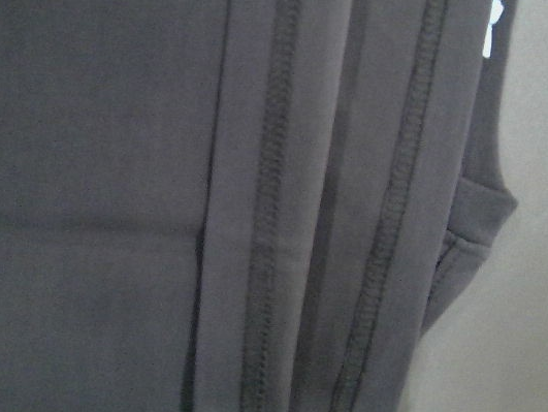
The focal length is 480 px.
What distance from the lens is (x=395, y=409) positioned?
15.6 centimetres

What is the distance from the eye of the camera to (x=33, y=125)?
12.6 centimetres

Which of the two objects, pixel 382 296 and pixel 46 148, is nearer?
pixel 46 148

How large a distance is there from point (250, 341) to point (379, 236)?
51 mm

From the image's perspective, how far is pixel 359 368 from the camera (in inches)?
5.99

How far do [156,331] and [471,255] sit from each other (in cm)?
10.2

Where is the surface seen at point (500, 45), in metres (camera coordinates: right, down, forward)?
(0.074, -0.053, 0.159)

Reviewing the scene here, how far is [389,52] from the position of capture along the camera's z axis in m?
0.147

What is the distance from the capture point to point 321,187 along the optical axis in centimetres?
14.5

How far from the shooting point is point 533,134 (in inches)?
6.54

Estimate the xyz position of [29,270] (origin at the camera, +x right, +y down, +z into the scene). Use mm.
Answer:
(-67, 17, 128)

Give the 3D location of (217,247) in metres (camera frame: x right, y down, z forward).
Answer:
(-0.017, 0.012, 0.138)

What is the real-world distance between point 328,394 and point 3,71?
0.436ft

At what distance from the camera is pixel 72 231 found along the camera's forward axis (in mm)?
130

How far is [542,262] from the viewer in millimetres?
171

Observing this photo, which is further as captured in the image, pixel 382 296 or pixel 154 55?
pixel 382 296

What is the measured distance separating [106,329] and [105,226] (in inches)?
1.16

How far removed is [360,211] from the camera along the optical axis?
0.148 meters

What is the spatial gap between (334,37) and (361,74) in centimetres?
1.4

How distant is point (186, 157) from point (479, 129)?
9.6cm
